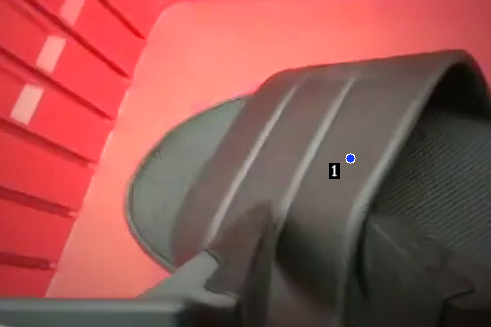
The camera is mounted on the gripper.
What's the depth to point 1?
0.11 m
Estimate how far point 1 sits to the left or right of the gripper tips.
0.01 m right
